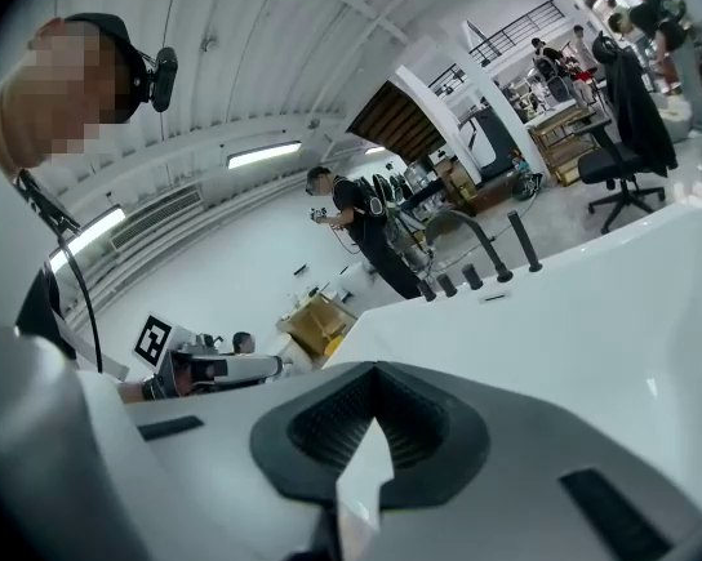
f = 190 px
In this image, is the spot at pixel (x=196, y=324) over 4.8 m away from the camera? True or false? false
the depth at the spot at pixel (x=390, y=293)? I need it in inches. 102.0 in
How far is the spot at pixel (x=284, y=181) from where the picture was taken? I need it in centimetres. 317.3 cm
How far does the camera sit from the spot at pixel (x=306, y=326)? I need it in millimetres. 2358 mm
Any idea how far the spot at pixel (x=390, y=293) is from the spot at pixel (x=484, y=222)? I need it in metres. 1.604 m
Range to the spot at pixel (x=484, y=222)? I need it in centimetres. 213.0 cm
